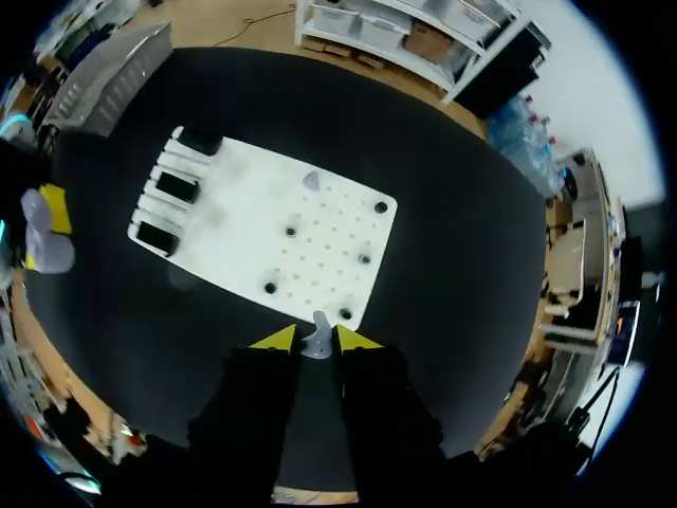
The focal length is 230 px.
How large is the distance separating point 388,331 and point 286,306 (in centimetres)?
11.9

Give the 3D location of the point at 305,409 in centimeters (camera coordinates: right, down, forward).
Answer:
(-2.4, 19.5, 21.8)

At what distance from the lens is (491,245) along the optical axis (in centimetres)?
26.6

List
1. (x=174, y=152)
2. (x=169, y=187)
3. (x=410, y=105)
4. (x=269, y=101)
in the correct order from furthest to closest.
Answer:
(x=410, y=105), (x=269, y=101), (x=174, y=152), (x=169, y=187)

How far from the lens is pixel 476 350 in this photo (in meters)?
0.252

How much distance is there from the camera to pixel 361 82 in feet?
0.860

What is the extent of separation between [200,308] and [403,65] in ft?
5.272

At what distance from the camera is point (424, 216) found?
0.827ft

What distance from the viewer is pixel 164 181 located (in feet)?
0.618

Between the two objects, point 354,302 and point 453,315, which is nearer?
point 354,302

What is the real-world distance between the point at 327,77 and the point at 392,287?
0.980 feet

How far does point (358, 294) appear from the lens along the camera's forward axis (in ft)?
0.755

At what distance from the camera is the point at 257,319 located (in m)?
0.221

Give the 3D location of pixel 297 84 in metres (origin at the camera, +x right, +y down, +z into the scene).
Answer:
(-0.038, -0.226, 0.248)

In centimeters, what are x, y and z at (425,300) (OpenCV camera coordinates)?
(12.1, 6.3, 24.5)

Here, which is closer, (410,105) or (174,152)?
(174,152)

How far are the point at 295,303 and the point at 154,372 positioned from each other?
8.87 inches

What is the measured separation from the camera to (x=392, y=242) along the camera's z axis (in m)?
0.244

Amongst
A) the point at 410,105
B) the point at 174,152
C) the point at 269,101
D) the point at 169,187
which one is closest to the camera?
the point at 169,187

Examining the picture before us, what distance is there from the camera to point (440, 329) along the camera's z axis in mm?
245

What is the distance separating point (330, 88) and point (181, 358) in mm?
401

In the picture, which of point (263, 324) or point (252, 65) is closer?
point (263, 324)

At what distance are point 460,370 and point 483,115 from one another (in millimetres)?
1811
